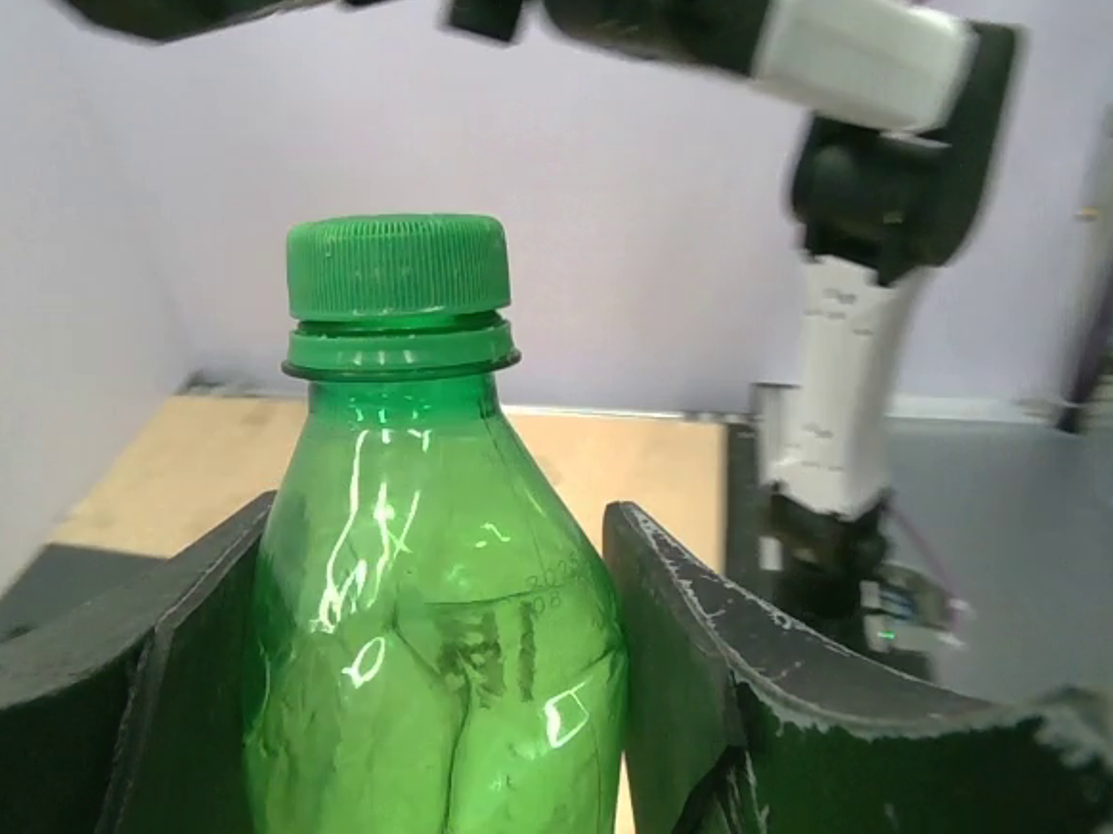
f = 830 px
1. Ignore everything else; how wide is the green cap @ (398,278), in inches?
0.8 inches, roughly.
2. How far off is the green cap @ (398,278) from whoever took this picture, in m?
The camera is 0.103 meters from the green cap @ (398,278).
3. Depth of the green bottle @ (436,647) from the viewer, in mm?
Maybe 97 millimeters.
